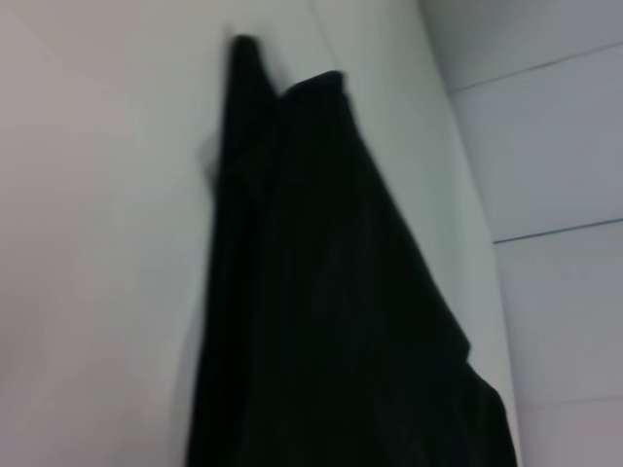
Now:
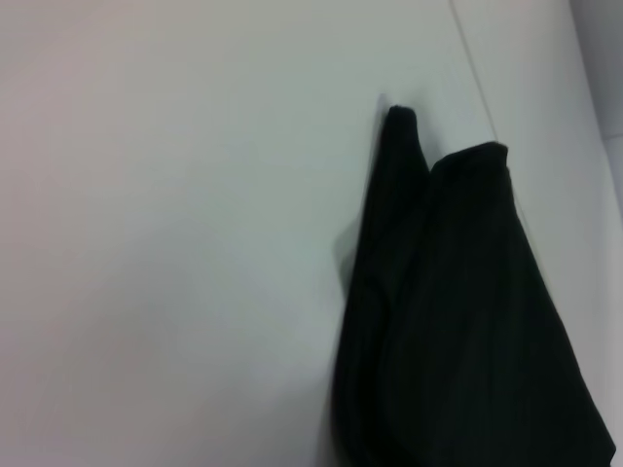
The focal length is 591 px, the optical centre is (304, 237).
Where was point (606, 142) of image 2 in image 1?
[450, 95]
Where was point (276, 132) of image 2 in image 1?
[129, 44]
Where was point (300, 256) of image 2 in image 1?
[164, 156]
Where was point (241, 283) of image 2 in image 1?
[110, 171]
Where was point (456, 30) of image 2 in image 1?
out of view
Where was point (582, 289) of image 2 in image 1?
[435, 220]
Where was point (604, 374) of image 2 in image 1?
[460, 293]
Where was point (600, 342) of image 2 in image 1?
[455, 267]
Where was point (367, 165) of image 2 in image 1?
[220, 86]
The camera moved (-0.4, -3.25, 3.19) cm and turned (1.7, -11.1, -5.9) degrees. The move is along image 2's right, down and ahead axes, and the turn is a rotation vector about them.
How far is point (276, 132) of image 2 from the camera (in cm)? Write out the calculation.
In image 1: (129, 44)
Lens distortion: small
Corrected for the turn = (129, 44) rotated by (-1.7, 11.1, 5.9) degrees = (268, 59)
Shift in y = 59 - 132 = -73 px
Pixels from centre = 59 - 237 = -178 px
Depth = (focal length × move down - pixels from centre × move ahead) / shift = (591 × (-3.25) - (-178) × 3.19) / (-73) = (-1920.75 - (-567.82)) / (-73) = -1352.93 / (-73) = 18.5 cm
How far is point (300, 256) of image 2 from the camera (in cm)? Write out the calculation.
In image 1: (164, 156)
Lens distortion: small
Corrected for the turn = (164, 156) rotated by (-1.7, 11.1, 5.9) degrees = (289, 168)
Shift in y = 168 - 256 = -88 px
Pixels from centre = 168 - 237 = -69 px
Depth = (focal length × move down - pixels from centre × move ahead) / shift = (591 × (-3.25) - (-69) × 3.19) / (-88) = (-1920.75 - (-220.11)) / (-88) = -1700.64 / (-88) = 19.3 cm
